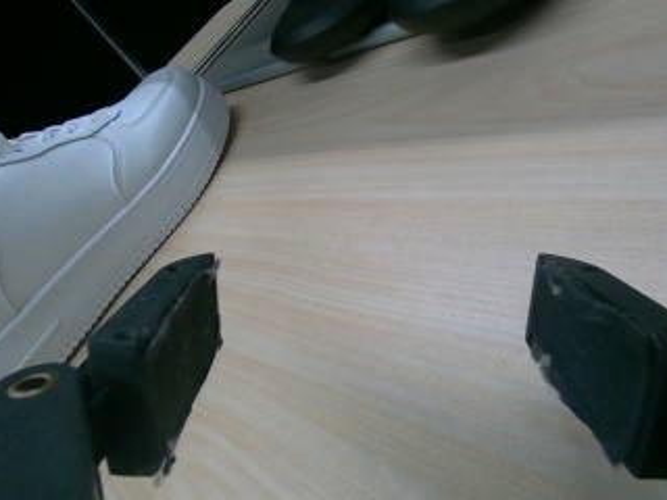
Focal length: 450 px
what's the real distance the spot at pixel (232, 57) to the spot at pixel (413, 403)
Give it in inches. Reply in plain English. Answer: The estimated distance from the spot at pixel (413, 403) to the spot at pixel (232, 57) is 16.3 inches.
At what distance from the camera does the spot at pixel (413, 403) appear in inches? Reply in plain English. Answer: The spot at pixel (413, 403) lies at roughly 5.0 inches from the camera.
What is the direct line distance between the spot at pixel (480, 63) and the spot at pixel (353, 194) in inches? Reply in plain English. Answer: The real-world distance between the spot at pixel (480, 63) and the spot at pixel (353, 194) is approximately 3.6 inches.
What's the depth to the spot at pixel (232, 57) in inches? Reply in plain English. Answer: The z-distance from the camera to the spot at pixel (232, 57) is 17.6 inches.
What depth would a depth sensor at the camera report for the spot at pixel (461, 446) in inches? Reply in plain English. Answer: The spot at pixel (461, 446) is at a depth of 4.5 inches.
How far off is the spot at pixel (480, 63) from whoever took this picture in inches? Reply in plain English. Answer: The distance between the lens and the spot at pixel (480, 63) is 8.6 inches.
